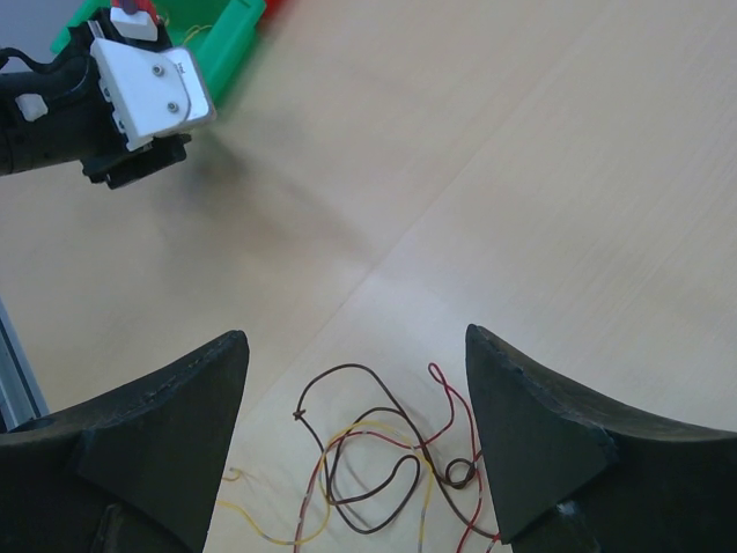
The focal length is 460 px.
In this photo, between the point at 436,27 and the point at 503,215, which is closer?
the point at 503,215

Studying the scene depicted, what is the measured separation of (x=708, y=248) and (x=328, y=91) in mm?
304

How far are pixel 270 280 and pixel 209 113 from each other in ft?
0.406

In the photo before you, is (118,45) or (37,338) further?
(37,338)

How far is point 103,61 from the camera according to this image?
0.246m

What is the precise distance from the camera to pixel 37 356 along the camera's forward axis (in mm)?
404

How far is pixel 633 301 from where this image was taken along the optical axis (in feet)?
0.800

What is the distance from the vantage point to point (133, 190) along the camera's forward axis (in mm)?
446

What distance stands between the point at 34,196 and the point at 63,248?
111 millimetres

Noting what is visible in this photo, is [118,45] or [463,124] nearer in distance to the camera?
[118,45]

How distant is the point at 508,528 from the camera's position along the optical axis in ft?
0.344

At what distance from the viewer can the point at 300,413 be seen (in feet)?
0.934

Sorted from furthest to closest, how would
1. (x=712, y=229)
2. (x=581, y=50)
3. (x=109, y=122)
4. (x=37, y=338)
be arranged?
(x=37, y=338) → (x=581, y=50) → (x=109, y=122) → (x=712, y=229)

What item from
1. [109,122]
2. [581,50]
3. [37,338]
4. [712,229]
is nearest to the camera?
[712,229]

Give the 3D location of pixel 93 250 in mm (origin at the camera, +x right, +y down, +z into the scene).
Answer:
(-261, -25, 432)

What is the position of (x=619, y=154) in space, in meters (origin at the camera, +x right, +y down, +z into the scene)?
(0.155, -0.075, 0.279)

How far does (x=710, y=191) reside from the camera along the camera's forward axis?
0.251 m

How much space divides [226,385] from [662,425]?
0.333 ft

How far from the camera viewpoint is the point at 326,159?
14.42 inches

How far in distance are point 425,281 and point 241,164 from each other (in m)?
0.209

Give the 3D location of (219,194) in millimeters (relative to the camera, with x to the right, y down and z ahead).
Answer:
(-129, -71, 397)

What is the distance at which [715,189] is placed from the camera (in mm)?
250

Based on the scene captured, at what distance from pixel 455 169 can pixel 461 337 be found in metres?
0.120
